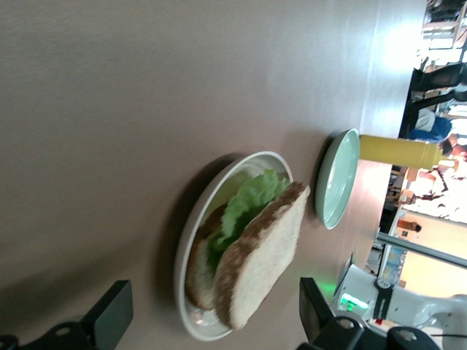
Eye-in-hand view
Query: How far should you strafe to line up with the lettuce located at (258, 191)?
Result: right 3.2 cm
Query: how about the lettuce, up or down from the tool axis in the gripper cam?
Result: up
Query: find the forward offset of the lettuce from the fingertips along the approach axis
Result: 10.8 cm
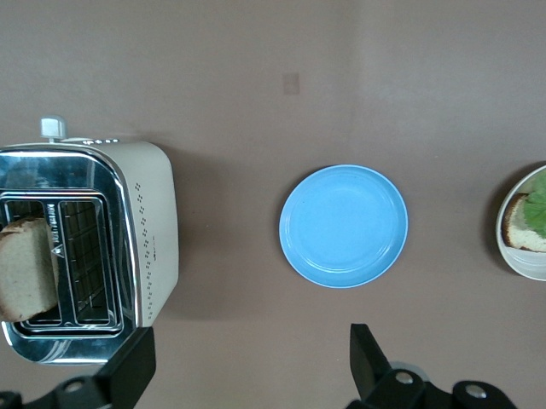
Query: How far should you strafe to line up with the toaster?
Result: left 16.0 cm
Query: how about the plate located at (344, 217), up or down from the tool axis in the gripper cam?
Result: up
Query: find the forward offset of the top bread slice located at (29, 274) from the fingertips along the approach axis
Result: 16.9 cm
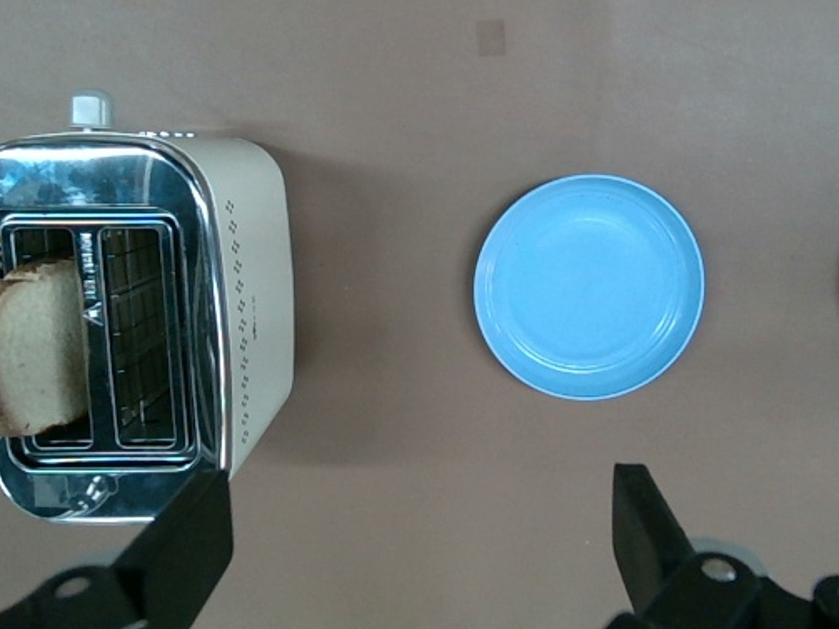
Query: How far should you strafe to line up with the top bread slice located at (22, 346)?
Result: left 24.6 cm
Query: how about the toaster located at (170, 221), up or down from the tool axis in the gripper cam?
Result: up
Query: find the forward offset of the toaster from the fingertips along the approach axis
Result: 22.2 cm
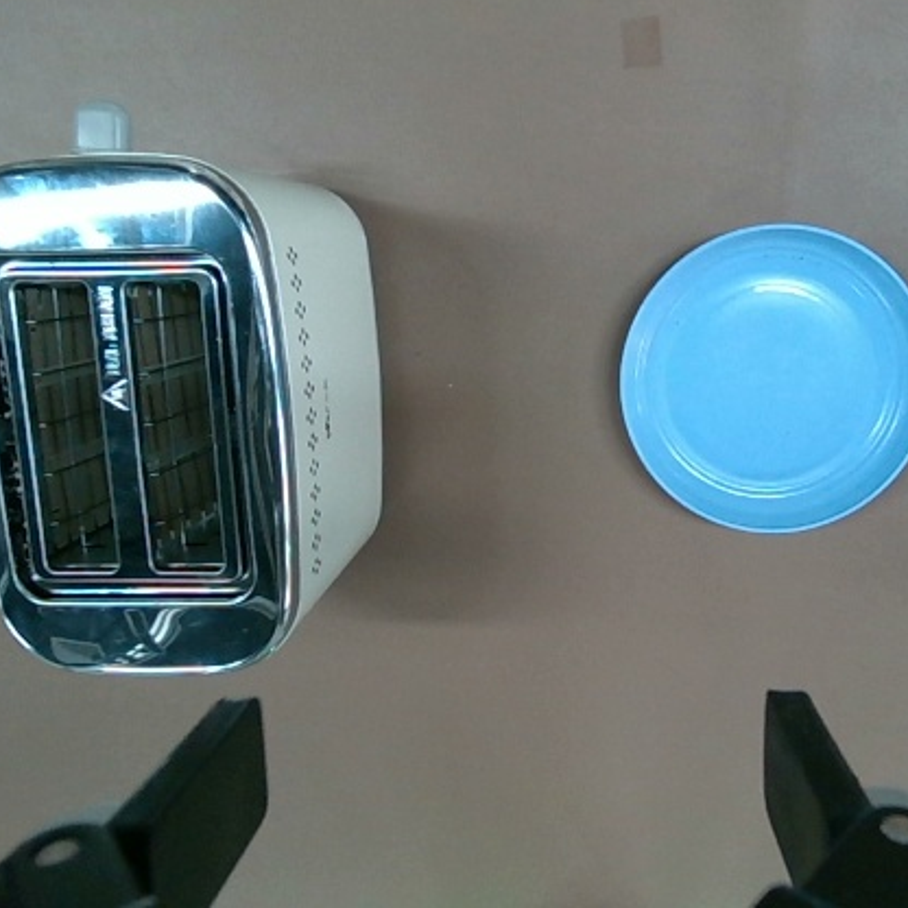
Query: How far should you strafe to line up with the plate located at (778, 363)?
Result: right 14.2 cm
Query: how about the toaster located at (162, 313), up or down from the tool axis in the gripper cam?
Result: up
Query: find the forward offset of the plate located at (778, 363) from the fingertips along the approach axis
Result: 39.0 cm
